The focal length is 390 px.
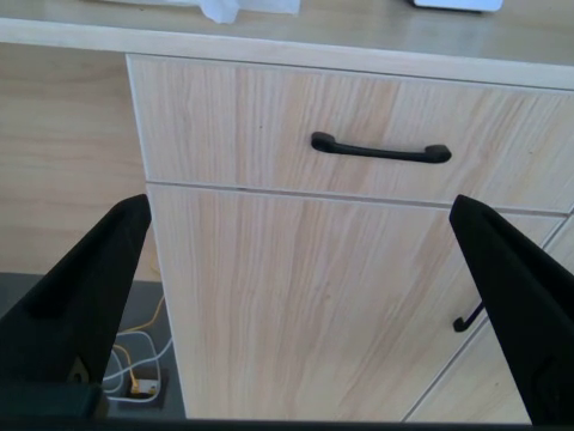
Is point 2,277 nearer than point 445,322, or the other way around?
point 445,322

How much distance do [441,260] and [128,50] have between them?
0.36 meters

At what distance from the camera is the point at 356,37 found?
30.3 centimetres

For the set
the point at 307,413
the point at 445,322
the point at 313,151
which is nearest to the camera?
the point at 313,151

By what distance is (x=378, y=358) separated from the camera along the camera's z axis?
0.61 m

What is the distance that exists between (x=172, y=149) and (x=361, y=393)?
561 millimetres

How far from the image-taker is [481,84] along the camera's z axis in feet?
1.00

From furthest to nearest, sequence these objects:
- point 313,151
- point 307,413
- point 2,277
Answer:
point 2,277 > point 307,413 > point 313,151

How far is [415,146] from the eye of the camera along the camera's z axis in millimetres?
340

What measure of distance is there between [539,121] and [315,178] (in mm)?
183

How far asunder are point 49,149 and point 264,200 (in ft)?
2.69

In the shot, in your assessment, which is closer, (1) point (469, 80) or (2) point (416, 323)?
(1) point (469, 80)

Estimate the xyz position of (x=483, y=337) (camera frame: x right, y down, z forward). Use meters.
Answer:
(0.270, 0.167, 0.560)

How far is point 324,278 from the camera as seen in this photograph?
46.8 centimetres

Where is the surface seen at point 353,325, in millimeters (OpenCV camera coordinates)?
(89, 147, 542)

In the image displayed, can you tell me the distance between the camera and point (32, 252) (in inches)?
47.89

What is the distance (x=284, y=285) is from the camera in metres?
0.48

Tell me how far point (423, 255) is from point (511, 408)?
1.657ft

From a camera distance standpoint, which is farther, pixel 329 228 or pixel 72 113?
pixel 72 113

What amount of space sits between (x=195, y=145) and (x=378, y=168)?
0.522 ft

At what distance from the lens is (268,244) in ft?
1.40

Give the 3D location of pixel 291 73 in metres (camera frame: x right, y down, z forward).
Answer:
(0.003, -0.103, 0.296)

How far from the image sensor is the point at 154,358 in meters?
1.12
